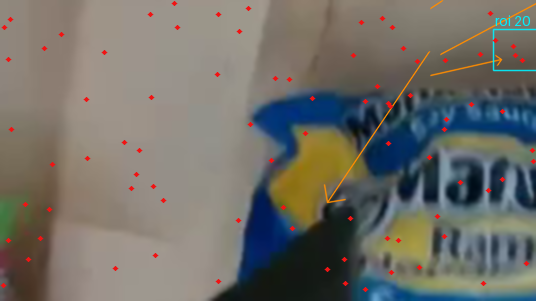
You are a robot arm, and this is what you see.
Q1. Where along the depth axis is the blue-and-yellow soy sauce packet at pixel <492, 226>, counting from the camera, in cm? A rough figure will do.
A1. 13cm.

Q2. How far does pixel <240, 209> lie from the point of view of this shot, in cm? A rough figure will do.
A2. 20cm.

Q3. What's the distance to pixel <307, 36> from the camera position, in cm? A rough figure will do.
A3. 16cm.

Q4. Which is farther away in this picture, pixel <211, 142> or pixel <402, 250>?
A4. Pixel <211, 142>.

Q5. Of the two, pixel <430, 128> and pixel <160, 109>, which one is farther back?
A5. Pixel <160, 109>.

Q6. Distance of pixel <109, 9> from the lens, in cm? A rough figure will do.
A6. 17cm.

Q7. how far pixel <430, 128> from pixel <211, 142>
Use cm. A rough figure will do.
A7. 7cm.

